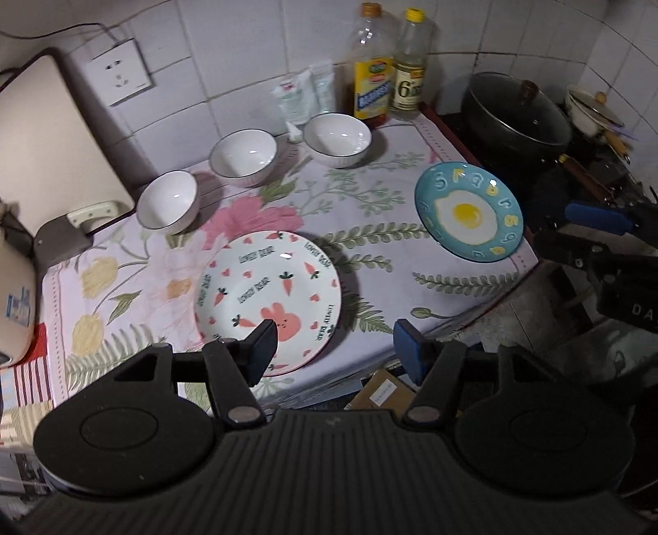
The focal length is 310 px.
From where this photo was taken, how far away is pixel (579, 259)?
About 132 millimeters
Pixel (226, 29) is it farther from camera than pixel (391, 391)? Reply YES or NO.
NO
What depth does the camera see pixel (76, 218) at?
About 424 millimeters
Need the farther of pixel (522, 85) and pixel (304, 380) from the camera.
Pixel (522, 85)
how about pixel (170, 330), is it farther than 700 millimeters from the camera
Reply YES or NO.
NO
How far would I have to move to get from pixel (226, 29) to pixel (170, 330) in a straight line?
About 468 millimeters
